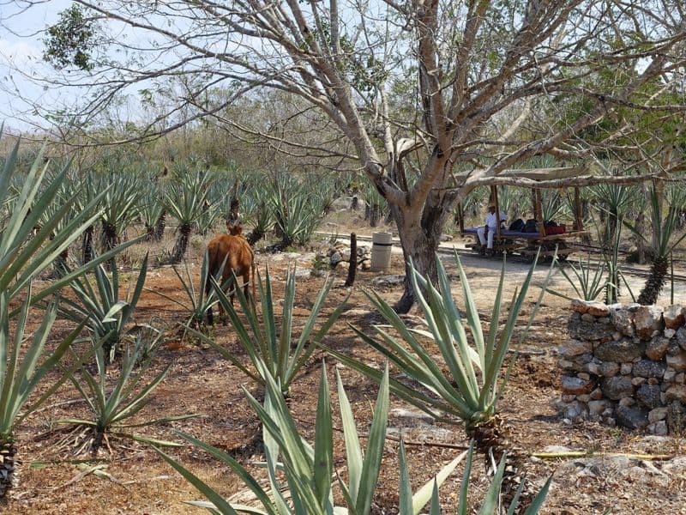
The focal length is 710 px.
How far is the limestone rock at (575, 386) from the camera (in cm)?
540.2
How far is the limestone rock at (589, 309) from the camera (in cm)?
550.8
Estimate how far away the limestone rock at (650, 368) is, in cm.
517.6
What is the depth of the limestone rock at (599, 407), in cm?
529.3
